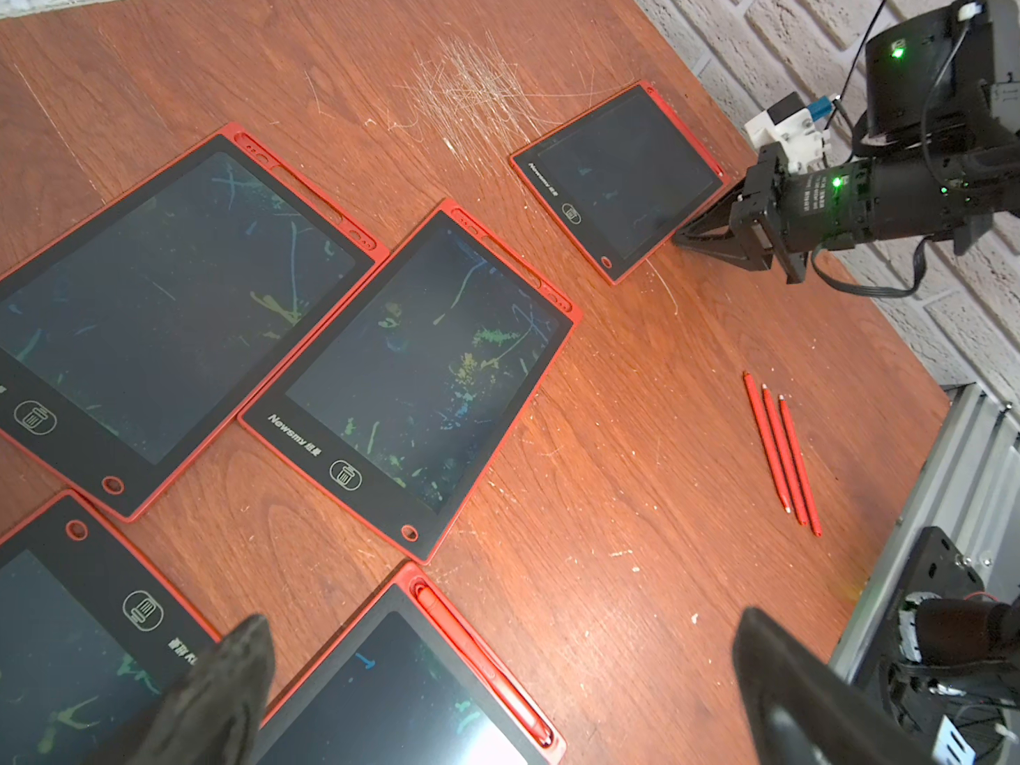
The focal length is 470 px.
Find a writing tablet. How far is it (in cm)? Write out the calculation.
Location: (107, 353)
Opposite edges: (70, 230), (246, 398)
Apparent size = √((246 - 70)² + (398 - 230)²) = 243 px
Real size ≈ 14.3 cm
Distance from the camera = focal length · real size / apparent size = 470 · 14.3 / 243 = 27.7 cm
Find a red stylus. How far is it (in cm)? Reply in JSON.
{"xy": [786, 411], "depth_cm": 42.9}
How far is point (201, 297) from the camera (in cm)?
29.7
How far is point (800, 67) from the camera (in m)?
0.502
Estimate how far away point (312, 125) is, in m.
0.365
